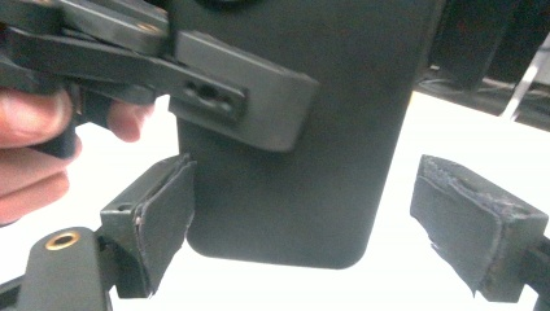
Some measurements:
- How much distance lies between the spot at pixel (x=130, y=246) and the spot at pixel (x=396, y=90), point to point?
a) 121 millimetres
b) 56 millimetres
c) 82 millimetres
d) 38 millimetres
- c
- The spot at pixel (x=396, y=90) is how far from the camera?
a) 528 millimetres
b) 71 millimetres
c) 139 millimetres
d) 270 millimetres
- b
- depth of the spot at pixel (x=498, y=231)
a) 53 millimetres
b) 149 millimetres
c) 105 millimetres
d) 74 millimetres
- d
